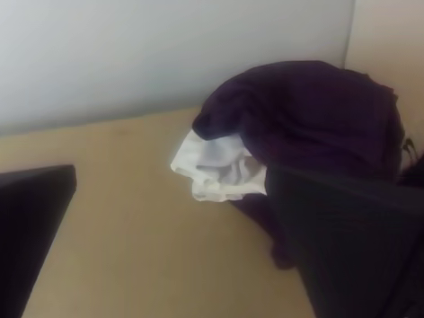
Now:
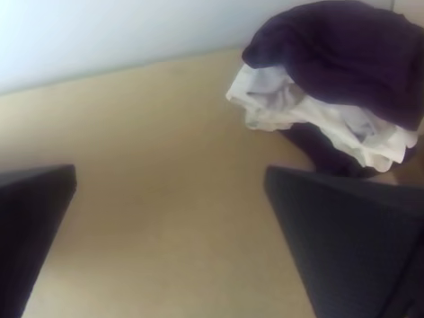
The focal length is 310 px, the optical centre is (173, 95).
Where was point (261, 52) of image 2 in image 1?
[215, 122]
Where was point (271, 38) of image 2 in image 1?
[227, 105]
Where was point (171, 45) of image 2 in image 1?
[111, 103]
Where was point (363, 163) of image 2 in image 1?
hidden
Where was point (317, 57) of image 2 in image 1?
[279, 128]
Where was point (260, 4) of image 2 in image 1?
[209, 62]
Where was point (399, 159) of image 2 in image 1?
hidden
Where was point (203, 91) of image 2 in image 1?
[145, 156]
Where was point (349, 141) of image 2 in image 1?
hidden
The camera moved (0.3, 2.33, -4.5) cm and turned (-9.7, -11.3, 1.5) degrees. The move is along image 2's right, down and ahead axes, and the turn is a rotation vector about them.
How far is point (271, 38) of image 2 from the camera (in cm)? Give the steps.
Same point in image 1: (227, 105)
Lens distortion: too large to triangulate
Estimated depth ≈ 34.1 cm
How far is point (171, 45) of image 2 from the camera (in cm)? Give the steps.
Same point in image 1: (111, 103)
Lens distortion: small
Corrected for the turn = (111, 103) rotated by (9.7, 11.3, -1.5) degrees = (172, 51)
Shift in y = 51 - 45 = 6 px, too small to triangulate
Estimated depth ≈ 73.9 cm
